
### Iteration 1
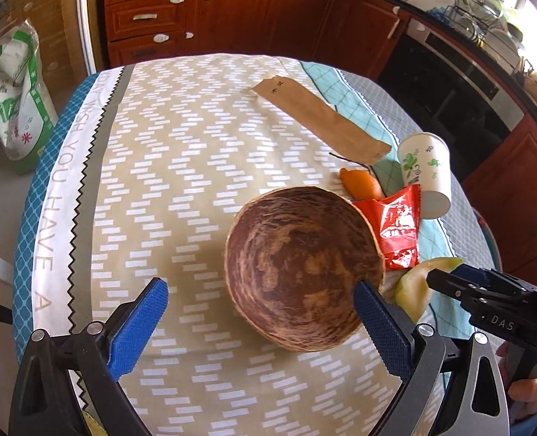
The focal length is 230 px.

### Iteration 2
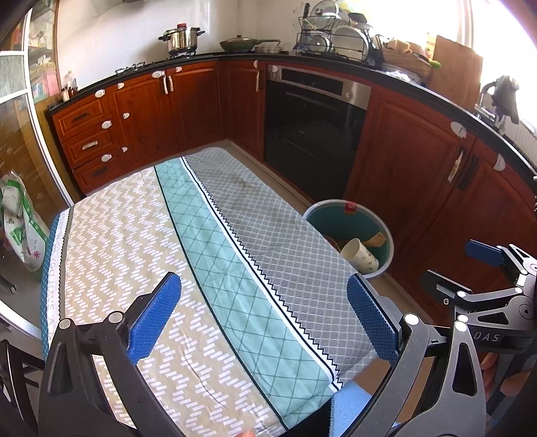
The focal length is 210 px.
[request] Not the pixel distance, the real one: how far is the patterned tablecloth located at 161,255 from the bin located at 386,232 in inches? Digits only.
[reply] 19.4
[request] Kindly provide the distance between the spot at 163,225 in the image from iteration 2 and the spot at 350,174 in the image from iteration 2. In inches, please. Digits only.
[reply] 27.1
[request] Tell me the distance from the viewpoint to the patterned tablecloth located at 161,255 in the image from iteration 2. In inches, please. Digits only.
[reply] 12.6
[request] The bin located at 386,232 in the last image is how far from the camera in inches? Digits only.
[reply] 17.3
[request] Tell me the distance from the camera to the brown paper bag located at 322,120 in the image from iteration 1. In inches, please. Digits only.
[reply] 8.8
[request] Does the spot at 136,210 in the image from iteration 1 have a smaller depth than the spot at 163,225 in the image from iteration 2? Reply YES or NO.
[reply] YES
